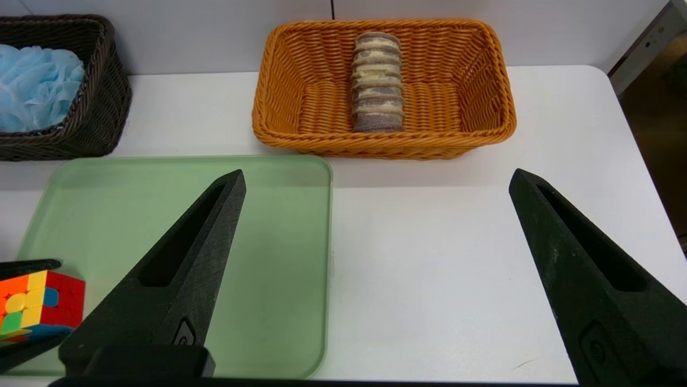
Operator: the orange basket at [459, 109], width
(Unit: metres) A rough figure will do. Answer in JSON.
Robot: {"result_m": 0.18}
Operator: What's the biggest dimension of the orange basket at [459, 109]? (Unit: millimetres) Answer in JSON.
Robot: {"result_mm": 296}
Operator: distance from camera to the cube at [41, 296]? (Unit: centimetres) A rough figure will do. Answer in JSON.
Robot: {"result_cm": 35}
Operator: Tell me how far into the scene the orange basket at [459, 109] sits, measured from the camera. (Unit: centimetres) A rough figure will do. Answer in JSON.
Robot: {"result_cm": 48}
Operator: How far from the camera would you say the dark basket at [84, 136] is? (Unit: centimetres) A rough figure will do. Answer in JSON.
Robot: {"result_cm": 43}
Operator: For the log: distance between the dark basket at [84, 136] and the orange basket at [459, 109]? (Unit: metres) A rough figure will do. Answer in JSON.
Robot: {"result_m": 0.49}
